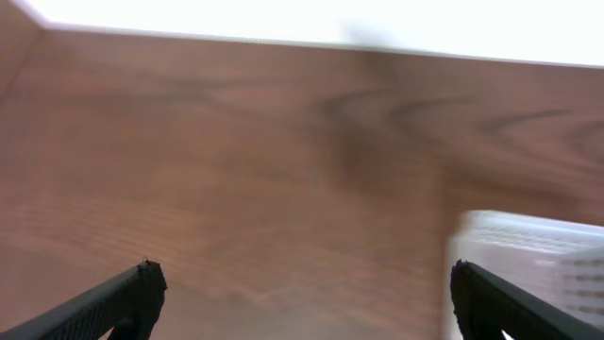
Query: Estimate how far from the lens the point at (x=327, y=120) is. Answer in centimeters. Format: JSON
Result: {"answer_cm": 40.6}
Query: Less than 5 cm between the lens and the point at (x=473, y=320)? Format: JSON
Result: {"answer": false}
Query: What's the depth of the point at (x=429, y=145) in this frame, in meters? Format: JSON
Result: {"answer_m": 0.376}
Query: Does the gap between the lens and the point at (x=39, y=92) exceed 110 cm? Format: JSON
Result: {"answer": false}
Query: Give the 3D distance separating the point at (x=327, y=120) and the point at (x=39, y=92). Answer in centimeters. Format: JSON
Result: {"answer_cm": 47.0}
